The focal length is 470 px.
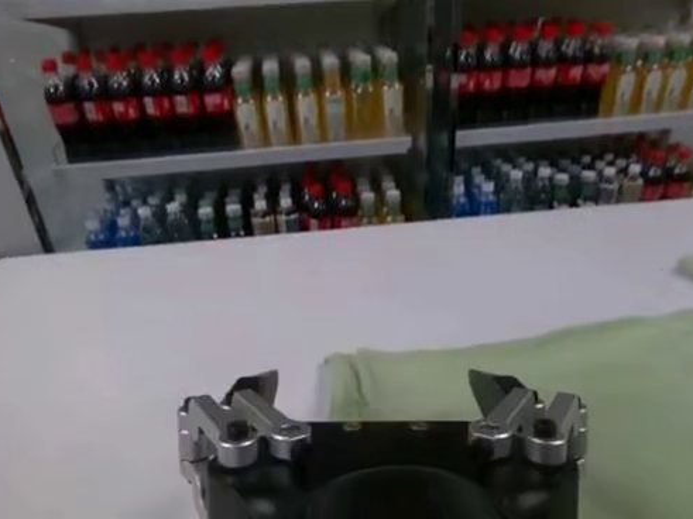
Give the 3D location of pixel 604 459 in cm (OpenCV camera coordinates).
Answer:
(14.3, 11.1, 25.4)

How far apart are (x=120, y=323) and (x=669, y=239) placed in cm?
52.3

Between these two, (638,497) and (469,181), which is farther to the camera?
(469,181)

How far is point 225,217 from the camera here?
1290 mm

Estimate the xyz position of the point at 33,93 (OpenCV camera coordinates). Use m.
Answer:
(-0.735, -0.388, 1.090)

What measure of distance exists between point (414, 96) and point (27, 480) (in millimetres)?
1064

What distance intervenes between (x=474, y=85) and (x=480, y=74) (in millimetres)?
29

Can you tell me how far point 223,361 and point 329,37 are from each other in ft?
4.115

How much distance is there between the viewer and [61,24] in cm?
127.1

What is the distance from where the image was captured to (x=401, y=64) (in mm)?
1157

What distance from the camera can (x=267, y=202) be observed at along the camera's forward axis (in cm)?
126.0

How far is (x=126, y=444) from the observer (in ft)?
0.921

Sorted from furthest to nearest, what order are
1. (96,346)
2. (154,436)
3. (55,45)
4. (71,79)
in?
(55,45), (71,79), (96,346), (154,436)

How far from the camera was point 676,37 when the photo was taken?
3.907 ft

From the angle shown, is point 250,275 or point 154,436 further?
point 250,275

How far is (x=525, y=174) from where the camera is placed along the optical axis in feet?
4.310

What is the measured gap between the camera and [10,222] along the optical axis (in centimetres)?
175.1

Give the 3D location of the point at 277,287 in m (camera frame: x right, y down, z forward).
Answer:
(-0.063, 0.025, 0.425)

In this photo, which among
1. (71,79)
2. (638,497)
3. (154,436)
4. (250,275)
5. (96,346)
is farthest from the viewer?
(71,79)

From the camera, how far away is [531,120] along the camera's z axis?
122.4 centimetres

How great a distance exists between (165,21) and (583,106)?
1162mm

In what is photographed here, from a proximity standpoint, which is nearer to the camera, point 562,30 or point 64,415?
point 64,415

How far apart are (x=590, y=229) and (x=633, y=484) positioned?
0.308 metres
